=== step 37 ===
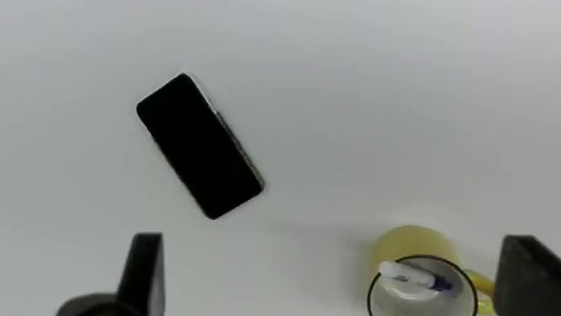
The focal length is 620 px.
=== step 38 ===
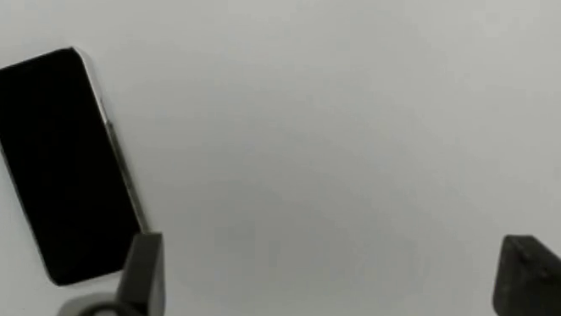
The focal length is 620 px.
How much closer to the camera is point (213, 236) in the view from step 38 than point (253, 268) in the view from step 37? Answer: 0.280m
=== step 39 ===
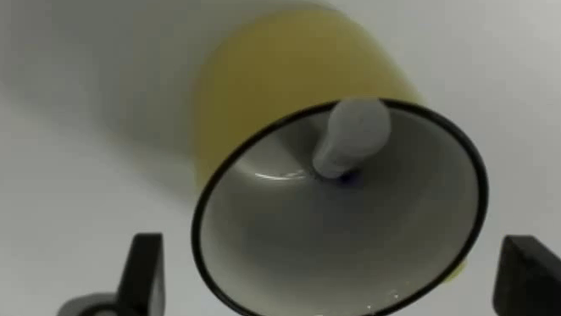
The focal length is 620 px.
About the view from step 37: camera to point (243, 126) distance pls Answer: around 0.639m
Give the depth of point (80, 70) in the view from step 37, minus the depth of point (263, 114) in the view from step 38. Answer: 0.247m
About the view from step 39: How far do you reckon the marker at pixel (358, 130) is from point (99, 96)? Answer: around 0.142m
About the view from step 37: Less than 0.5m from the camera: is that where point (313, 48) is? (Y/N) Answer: N
